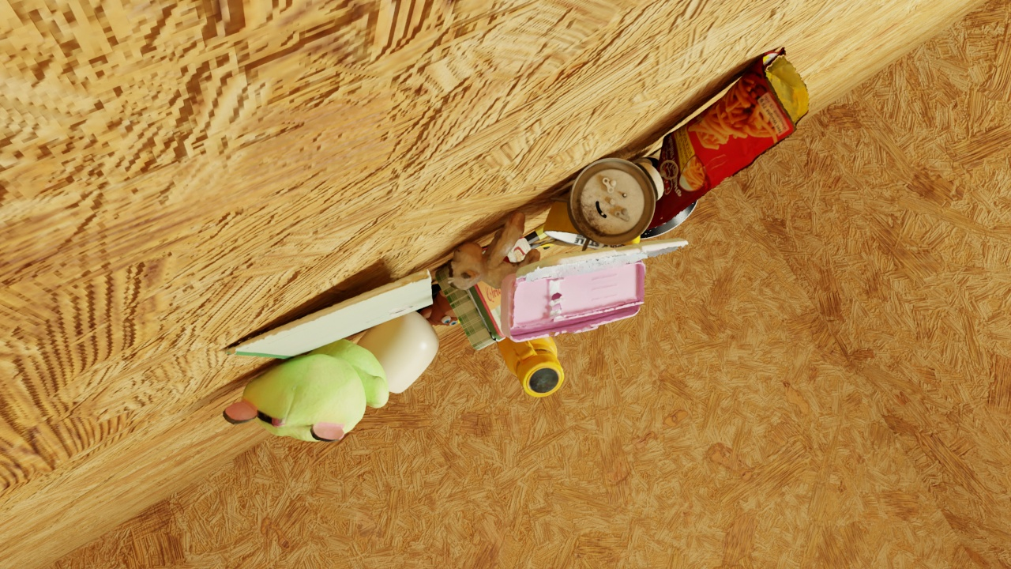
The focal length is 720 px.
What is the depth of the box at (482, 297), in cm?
95.5
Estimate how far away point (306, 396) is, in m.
0.815
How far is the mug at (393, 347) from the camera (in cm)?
103.9
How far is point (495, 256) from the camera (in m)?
0.773
